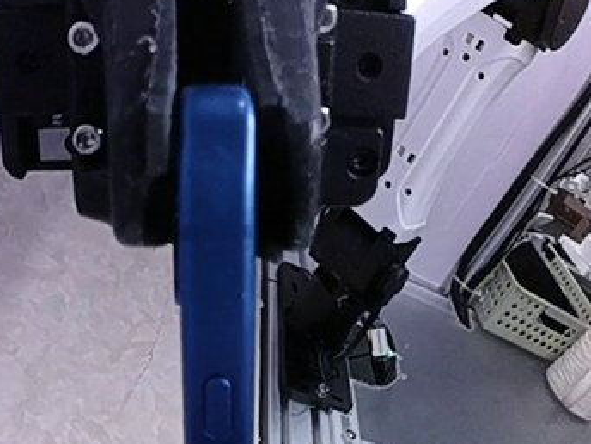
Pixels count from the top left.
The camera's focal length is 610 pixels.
* **point [454, 111] vs point [567, 154] nearer:** point [454, 111]
* **point [567, 154] ↔ point [165, 296] distance:** 20.8 inches
* **farther from viewpoint point [370, 389] vs point [93, 100]:** point [370, 389]
* **point [165, 296] depth from viewpoint:** 20.9 inches
* **farther from viewpoint point [584, 167] vs point [234, 427]:** point [584, 167]
